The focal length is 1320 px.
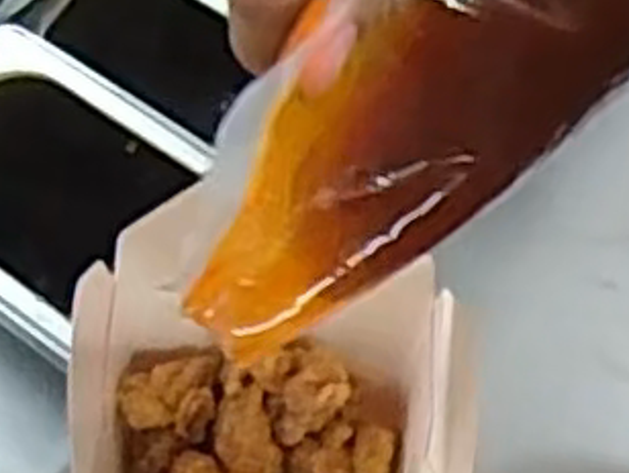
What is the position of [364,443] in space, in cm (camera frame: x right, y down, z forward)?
(1.6, 6.7, 42.8)

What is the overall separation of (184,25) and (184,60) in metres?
0.018

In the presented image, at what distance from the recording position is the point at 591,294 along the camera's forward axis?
2.352ft

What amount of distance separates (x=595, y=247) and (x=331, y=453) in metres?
0.344

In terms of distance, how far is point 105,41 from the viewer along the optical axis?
694mm

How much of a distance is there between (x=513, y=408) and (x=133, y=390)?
34.1 cm

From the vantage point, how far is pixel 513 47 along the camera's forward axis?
32.9 centimetres

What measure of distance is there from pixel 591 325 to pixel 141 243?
37.3 cm

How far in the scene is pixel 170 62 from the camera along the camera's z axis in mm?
691

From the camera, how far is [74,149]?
617 mm

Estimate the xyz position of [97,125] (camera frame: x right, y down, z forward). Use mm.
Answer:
(-99, -51, 599)

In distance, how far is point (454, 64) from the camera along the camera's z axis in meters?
0.326

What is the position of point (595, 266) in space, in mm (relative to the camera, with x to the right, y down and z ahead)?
(150, 16, 725)

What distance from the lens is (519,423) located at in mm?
718

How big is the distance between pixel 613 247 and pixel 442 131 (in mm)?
421

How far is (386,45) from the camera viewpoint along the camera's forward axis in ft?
1.052

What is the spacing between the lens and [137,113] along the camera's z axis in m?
0.591
